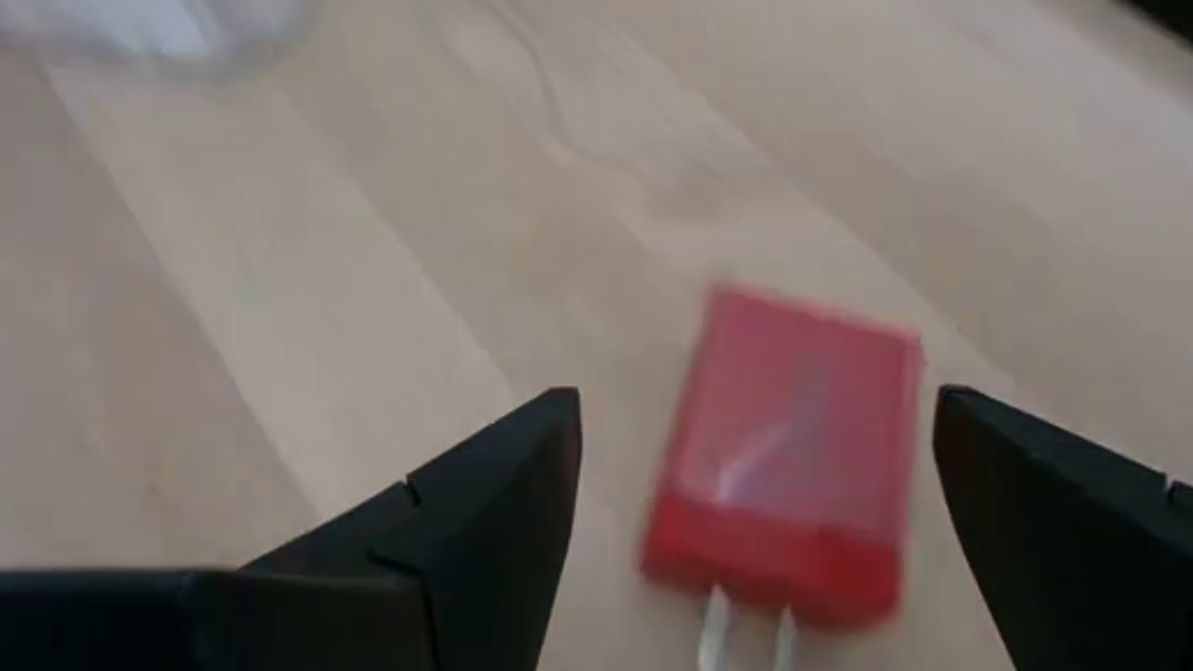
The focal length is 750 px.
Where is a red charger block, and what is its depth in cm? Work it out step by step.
Location: (784, 482)
Edges: (763, 604), (835, 315)
Apparent size = √((835 - 763)² + (604 - 315)²) = 298 px
Actual size ≈ 5.8 cm
Distance = focal length · actual size / apparent size = 750 · 5.8 / 298 = 14.6 cm
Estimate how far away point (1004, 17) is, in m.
0.26
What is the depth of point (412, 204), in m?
0.19
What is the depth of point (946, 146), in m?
0.22
